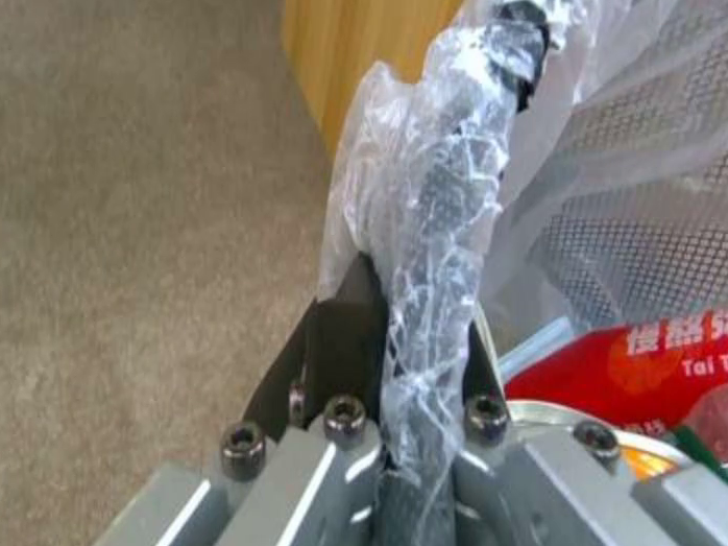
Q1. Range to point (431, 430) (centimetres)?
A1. 9.8 cm

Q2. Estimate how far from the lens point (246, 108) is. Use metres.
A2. 0.721 m

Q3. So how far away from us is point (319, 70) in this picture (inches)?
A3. 27.9 in

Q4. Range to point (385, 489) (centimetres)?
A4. 9.8 cm

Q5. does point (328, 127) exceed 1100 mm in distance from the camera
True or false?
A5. false

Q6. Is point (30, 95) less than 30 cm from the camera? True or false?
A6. false

